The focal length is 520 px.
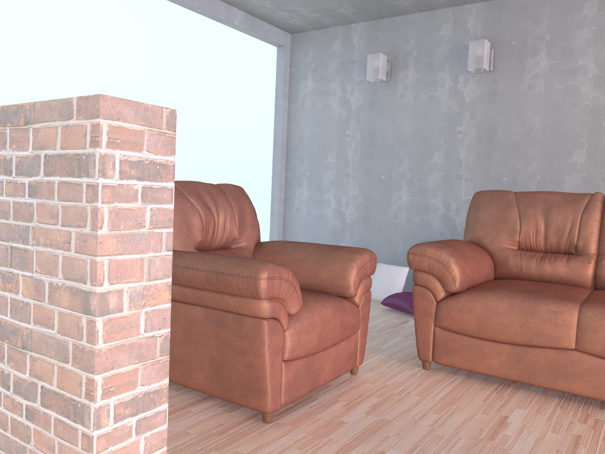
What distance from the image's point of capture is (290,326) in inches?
80.1

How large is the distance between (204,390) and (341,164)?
317cm

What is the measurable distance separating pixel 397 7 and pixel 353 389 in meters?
3.30

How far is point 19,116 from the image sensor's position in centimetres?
122

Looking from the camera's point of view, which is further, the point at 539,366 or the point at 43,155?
the point at 539,366

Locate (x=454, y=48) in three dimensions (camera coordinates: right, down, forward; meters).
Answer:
(1.25, -1.47, 4.31)

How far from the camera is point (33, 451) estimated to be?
1225 mm

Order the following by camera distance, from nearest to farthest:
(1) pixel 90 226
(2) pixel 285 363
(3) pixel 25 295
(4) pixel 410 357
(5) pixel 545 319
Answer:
(1) pixel 90 226 < (3) pixel 25 295 < (2) pixel 285 363 < (5) pixel 545 319 < (4) pixel 410 357

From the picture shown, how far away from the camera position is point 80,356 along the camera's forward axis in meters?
1.11

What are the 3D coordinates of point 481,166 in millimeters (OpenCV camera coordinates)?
(1436, -486, 4208)

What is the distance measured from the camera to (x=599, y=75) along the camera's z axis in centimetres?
373

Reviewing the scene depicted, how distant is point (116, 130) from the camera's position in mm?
1082

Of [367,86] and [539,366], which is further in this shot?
[367,86]

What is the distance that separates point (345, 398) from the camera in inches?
89.6

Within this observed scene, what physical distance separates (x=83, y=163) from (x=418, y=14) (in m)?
4.05

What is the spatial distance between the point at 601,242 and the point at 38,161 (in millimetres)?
2783

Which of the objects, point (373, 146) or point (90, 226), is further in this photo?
point (373, 146)

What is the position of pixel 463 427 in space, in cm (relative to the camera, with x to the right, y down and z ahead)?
(63, 78, 204)

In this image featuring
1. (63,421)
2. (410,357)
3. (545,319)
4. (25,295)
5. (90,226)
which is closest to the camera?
(90,226)

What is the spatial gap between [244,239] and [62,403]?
1.64m

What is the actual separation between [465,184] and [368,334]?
166 centimetres

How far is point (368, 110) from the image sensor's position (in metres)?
4.76

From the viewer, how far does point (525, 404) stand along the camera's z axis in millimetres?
2306
